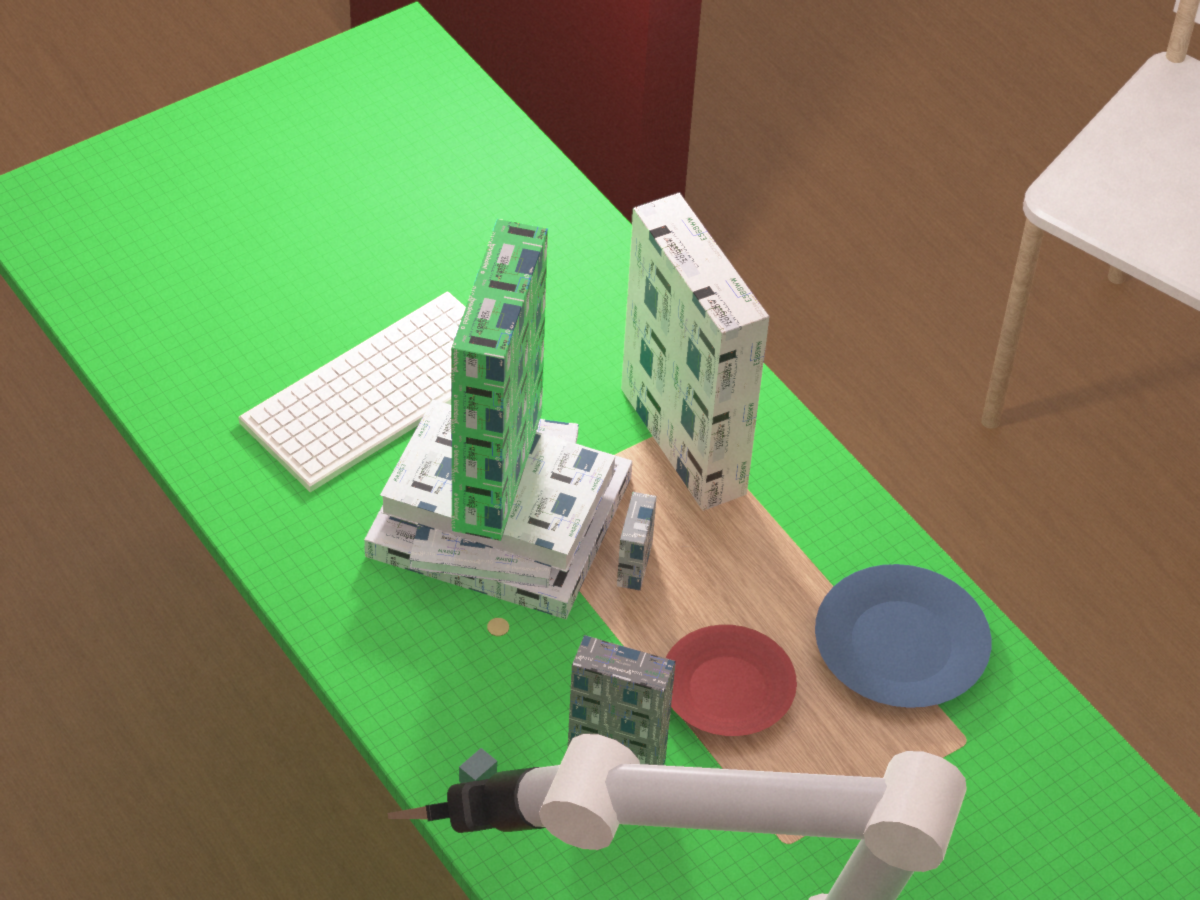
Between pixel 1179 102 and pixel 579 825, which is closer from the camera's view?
pixel 579 825

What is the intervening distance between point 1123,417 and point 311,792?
4.453ft

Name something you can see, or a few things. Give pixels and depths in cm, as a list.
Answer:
- plate (731, 680): 283.1 cm
- keyboard (360, 396): 305.0 cm

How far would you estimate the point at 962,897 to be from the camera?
2.680 metres

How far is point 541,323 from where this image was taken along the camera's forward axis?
2.822m

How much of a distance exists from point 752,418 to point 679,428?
10.1cm

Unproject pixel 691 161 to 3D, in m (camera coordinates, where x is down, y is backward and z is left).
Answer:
(-0.466, -4.395, -0.148)

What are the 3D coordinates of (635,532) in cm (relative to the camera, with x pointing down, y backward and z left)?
(8.7, -285.3, -3.7)

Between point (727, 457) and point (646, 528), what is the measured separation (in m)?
0.134

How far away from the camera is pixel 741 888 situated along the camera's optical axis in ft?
8.781

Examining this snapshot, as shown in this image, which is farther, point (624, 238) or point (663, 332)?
point (624, 238)

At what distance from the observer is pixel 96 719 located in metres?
3.659

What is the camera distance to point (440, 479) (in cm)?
289.4

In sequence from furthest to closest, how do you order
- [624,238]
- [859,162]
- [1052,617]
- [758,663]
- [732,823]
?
[859,162] → [1052,617] → [624,238] → [758,663] → [732,823]

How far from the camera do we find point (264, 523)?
2.946 meters

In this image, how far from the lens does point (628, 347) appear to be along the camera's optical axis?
302.2 cm

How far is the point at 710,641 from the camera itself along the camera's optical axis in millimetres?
2851

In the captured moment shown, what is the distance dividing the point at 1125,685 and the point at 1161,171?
712mm
